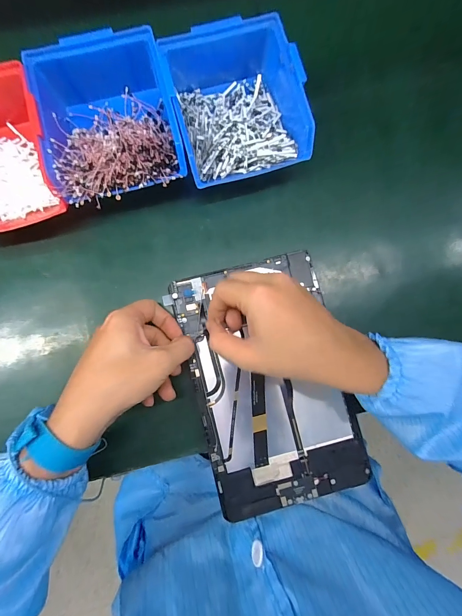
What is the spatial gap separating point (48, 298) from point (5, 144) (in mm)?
172

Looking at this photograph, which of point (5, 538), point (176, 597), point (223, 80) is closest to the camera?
point (5, 538)

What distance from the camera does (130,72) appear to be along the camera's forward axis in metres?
0.307

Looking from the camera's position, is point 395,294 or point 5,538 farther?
point 395,294

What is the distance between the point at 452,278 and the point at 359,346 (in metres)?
0.178

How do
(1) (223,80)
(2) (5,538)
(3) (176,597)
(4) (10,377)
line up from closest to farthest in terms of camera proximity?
(2) (5,538)
(3) (176,597)
(4) (10,377)
(1) (223,80)

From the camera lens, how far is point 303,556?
0.264 m

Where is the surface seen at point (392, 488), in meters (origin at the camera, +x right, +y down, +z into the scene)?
(0.491, 0.549, 0.922)

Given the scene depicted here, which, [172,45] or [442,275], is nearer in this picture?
[172,45]

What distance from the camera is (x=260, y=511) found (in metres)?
0.293

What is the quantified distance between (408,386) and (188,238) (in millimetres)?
246

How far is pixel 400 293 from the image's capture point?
333 mm

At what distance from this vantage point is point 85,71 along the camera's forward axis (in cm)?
29.6

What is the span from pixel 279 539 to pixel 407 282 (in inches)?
11.39

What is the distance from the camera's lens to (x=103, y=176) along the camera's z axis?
286 millimetres

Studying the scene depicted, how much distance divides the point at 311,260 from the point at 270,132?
0.141 metres

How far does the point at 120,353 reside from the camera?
23.6 centimetres

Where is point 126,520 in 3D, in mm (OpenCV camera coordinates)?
(-155, 315, 448)

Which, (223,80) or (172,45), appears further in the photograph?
(223,80)

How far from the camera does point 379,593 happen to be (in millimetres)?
225

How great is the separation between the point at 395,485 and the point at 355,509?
74.0 centimetres

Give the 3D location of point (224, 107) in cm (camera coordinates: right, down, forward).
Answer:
(-0.7, -21.6, 32.6)

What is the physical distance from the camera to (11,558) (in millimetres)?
190
